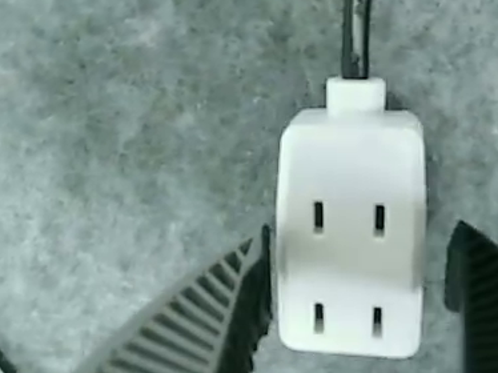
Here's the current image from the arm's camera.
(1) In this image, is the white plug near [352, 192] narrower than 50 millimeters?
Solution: Yes
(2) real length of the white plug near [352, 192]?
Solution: Roughly 54 millimeters.
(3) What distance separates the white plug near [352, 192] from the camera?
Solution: It's 115 millimeters away.
